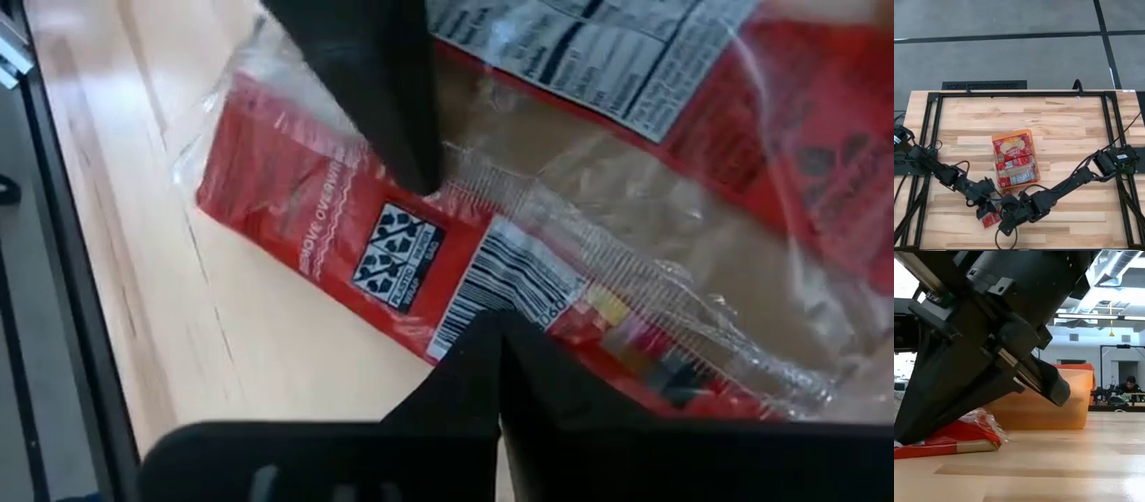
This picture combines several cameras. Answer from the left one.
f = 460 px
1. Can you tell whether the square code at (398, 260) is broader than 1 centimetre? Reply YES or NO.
YES
